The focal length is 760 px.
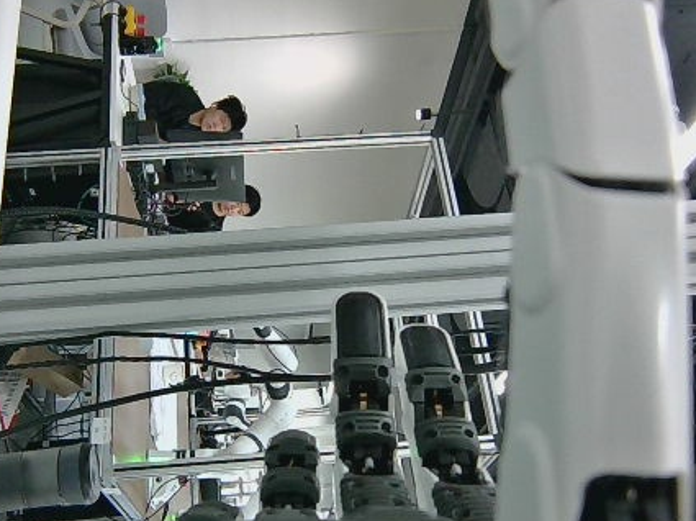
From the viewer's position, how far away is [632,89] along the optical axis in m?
0.165

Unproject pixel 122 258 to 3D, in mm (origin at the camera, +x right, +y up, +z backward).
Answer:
(-147, 2, -488)

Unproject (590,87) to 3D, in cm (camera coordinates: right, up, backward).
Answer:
(5.0, 3.6, -16.6)

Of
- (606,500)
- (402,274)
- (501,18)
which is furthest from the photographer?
(402,274)

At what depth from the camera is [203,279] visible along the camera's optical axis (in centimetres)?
48.5

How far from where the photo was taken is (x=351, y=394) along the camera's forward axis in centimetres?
25.8

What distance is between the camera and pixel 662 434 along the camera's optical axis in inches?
5.73

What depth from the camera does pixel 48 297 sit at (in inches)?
18.52

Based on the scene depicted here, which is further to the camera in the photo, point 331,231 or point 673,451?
point 331,231

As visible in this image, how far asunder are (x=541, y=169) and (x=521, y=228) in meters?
0.013

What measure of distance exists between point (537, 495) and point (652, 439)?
0.024 metres

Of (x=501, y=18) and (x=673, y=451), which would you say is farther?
(x=501, y=18)

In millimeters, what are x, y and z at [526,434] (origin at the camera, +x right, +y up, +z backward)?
(37, -36, -157)

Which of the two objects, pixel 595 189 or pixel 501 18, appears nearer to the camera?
pixel 595 189

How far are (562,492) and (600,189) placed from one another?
0.200 ft

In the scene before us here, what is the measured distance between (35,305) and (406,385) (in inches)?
10.60

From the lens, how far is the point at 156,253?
492 millimetres

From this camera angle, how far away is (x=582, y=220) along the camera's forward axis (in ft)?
0.518

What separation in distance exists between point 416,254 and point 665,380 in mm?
359

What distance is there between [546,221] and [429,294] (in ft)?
1.118

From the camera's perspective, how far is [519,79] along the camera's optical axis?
180 mm

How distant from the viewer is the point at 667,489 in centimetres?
14.5

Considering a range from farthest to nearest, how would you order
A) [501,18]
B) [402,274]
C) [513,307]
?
[402,274] → [501,18] → [513,307]
